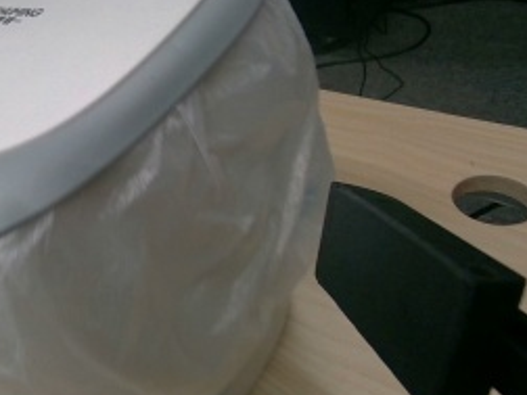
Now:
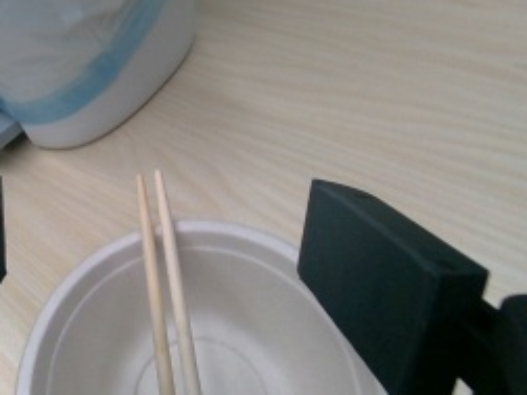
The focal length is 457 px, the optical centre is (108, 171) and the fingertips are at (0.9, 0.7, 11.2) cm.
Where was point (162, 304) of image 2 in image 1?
out of view
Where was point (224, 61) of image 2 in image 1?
[326, 337]
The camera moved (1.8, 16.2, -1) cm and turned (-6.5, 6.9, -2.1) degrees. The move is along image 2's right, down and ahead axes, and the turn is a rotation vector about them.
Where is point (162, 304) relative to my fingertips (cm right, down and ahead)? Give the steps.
Match in image 1: out of view, so can't triangulate
Depth ≈ 18.2 cm
Right of the camera = (x - centre x) · depth / focal length = (162 - 108) · 18.2 / 457 = 2.2 cm
Down from the camera = (y - centre y) · depth / focal length = (304 - 171) · 18.2 / 457 = 5.3 cm
From the fingertips = (right, down, depth) - fingertips = (2.2, 5.3, 18.2) - (0.9, 0.7, 11.2) = (1.3, 4.6, 7.0) cm
Between the fingers? no
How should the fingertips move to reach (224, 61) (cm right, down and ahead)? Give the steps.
Match in image 1: (326, 337)
Lens distortion: small
With the camera's turn undone = (326, 337) rotated by (6.5, -6.9, 2.1) degrees = (251, 280)
Parallax in y = 280 - 61 = 219 px
Pixels from centre = 280 - 171 = 109 px
Depth = (focal length · move down - pixels from centre · move ahead) / parallax = (457 · 16.2 - 109 · (-1)) / 219 = (7403.4 - (-109)) / 219 = 7512.4 / 219 = 34.3 cm
Right of the camera = (x - centre x) · depth / focal length = (224 - 108) · 34.3 / 457 = 8.7 cm
Down from the camera = (y - centre y) · depth / focal length = (61 - 171) · 34.3 / 457 = -8.3 cm
From the fingertips = (right, down, depth) - fingertips = (8.7, -8.3, 34.3) - (0.9, 0.7, 11.2) = (7.8, -9.0, 23.1) cm
Between the fingers? no
